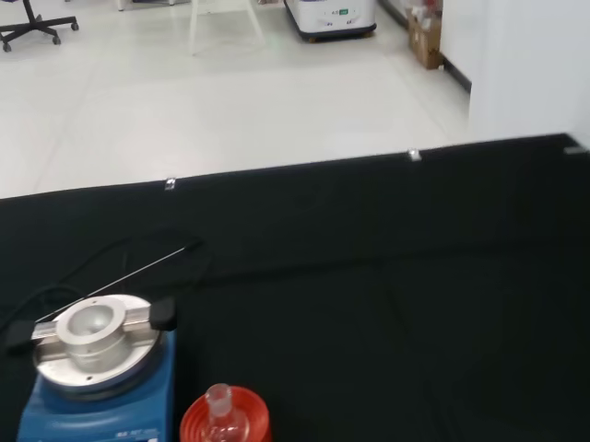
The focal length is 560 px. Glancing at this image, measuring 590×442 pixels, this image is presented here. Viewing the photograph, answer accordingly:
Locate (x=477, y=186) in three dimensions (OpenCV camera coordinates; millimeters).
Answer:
(337, -66, 1058)

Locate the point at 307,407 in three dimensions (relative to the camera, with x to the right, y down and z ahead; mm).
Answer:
(13, 222, 674)

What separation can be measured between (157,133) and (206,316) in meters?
2.334

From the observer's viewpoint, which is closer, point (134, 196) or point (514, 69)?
point (134, 196)

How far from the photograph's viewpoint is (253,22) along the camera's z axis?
4.486 meters

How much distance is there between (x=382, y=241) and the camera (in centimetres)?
93.4

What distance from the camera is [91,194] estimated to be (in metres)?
1.123

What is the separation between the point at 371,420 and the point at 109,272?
0.492m

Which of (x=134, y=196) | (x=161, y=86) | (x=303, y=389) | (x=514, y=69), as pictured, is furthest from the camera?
(x=161, y=86)

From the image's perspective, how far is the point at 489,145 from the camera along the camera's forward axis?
3.904ft

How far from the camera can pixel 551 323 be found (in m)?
0.761

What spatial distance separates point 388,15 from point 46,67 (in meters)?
2.629

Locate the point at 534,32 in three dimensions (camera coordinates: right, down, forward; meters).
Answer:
(0.603, -0.482, 1.445)

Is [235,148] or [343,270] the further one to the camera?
[235,148]

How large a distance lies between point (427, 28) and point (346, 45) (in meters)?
0.737

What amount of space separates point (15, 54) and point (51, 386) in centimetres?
431.3

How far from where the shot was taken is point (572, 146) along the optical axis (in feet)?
3.800

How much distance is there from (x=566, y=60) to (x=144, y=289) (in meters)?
1.049

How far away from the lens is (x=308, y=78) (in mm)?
3529

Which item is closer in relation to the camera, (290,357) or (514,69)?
(290,357)

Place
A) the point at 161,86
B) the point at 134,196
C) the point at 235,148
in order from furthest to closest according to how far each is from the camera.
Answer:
the point at 161,86, the point at 235,148, the point at 134,196

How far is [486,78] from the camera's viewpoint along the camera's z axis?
1.792 meters

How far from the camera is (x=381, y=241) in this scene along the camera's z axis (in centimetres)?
93.4
